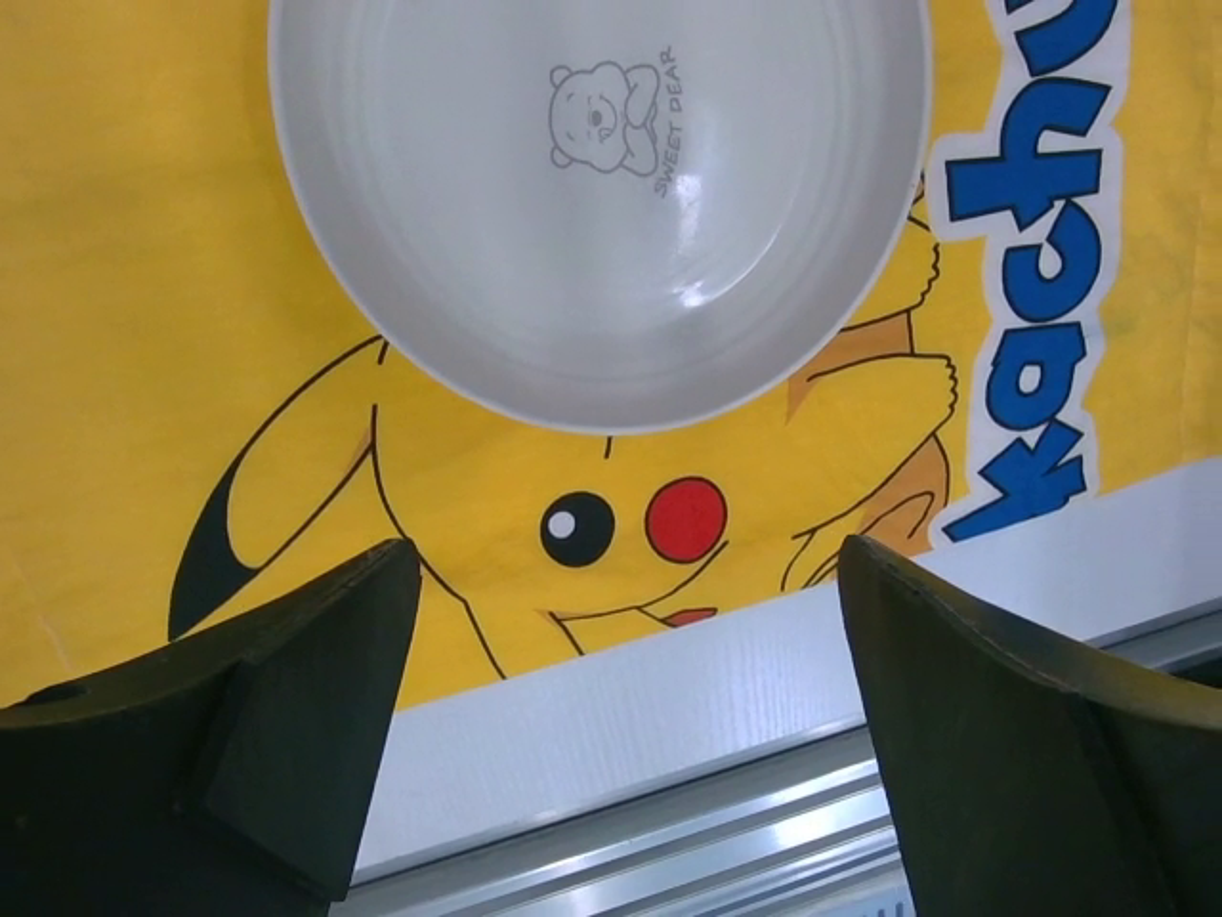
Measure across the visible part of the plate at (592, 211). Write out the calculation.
True size ≈ 18.9 cm
Edges: (304, 217), (904, 217)
Size in pixels = 904 − 304 = 600 px
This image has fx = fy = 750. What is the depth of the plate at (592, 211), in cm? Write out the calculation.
Distance = focal length × true size / size in pixels = 750 × 18.9 / 600 = 23.6 cm
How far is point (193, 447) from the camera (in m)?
0.245
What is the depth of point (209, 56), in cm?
21.2
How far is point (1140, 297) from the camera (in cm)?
31.1
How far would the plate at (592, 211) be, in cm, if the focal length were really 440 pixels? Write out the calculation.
Distance = focal length × true size / size in pixels = 440 × 18.9 / 600 = 13.9 cm
